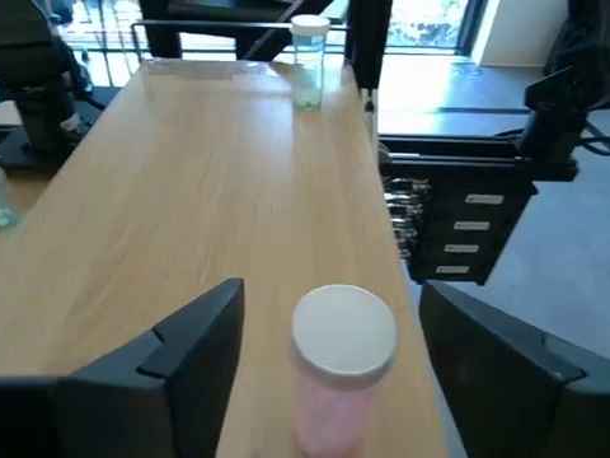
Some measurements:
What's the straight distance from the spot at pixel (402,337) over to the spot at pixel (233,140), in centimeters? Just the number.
17.7
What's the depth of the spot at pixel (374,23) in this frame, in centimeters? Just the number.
38.4
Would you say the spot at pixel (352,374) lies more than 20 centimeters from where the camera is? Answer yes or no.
no
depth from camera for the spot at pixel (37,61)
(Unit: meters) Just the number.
0.411
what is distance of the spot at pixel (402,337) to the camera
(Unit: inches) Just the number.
6.8
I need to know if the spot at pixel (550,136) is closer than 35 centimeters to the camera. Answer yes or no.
no
